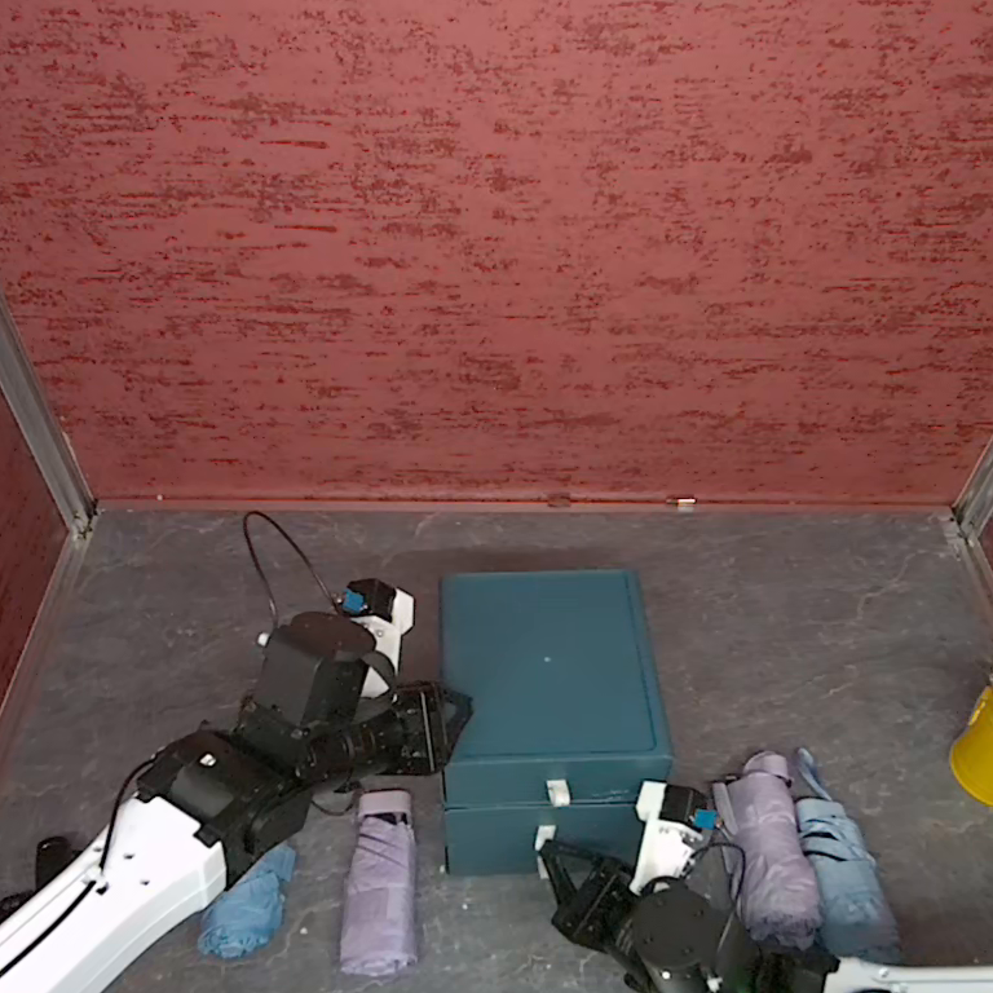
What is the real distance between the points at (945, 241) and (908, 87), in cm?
18.2
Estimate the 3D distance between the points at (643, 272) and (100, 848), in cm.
78.6
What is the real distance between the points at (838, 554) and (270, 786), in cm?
87.6
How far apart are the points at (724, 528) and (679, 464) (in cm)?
10.1
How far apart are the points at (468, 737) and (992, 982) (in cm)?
39.3
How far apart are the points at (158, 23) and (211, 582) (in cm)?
58.9
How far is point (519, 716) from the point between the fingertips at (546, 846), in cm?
12.4
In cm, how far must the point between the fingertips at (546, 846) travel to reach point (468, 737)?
13.1
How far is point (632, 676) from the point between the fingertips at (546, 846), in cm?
16.5
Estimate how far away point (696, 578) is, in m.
1.16
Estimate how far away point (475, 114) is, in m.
0.87
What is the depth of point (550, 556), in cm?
118.7
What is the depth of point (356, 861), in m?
0.90
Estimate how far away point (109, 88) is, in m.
0.86
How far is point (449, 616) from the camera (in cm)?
83.8
